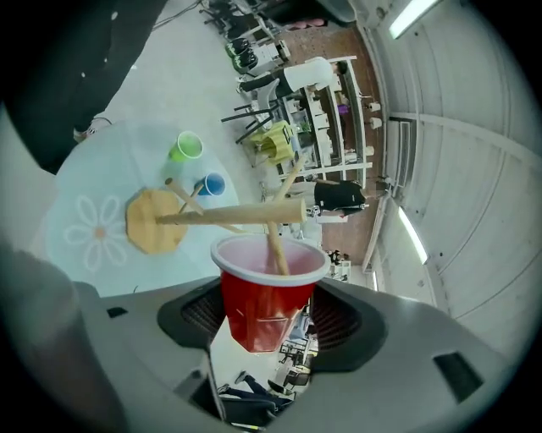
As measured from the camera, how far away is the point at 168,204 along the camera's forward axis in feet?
0.948

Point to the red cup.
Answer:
(266, 298)

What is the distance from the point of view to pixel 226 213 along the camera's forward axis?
0.489 feet

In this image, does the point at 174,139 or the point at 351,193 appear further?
the point at 351,193

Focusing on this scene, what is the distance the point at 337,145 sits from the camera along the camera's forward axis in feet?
8.742

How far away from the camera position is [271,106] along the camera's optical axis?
1.513 meters

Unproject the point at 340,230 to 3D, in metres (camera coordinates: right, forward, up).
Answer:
(2.749, 4.480, -0.623)

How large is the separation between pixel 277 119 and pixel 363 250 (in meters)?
5.818

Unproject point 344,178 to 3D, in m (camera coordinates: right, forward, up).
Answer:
(1.744, 2.649, 0.835)

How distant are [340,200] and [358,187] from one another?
12.64 inches

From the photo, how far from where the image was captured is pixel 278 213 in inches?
4.72

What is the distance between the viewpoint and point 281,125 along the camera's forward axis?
1460 mm

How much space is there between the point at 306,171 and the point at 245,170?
1577mm

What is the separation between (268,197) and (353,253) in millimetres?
4964

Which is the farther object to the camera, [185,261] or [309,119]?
[309,119]

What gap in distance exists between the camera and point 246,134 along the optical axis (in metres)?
1.556

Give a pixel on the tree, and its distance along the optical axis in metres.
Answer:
(228,215), 0.148 metres

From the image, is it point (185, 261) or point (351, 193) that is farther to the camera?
point (351, 193)

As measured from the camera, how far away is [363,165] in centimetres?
224.1
